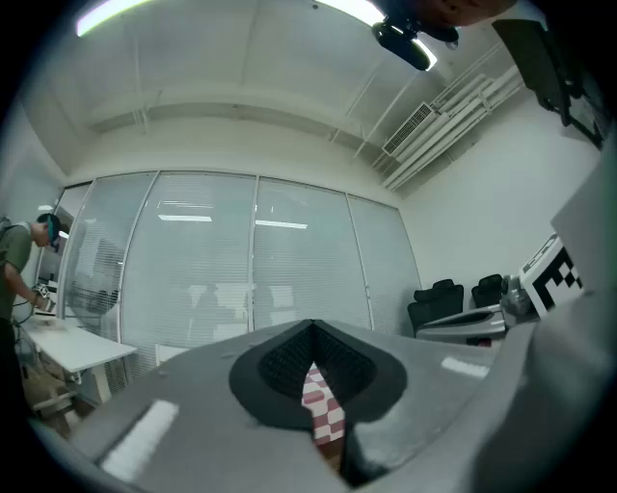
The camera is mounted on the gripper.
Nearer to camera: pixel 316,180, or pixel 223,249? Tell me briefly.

Pixel 223,249 is the nearer one.

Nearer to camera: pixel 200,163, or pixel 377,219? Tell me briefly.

Pixel 200,163 is the nearer one.

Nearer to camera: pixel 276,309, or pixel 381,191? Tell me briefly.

Pixel 276,309 is the nearer one.

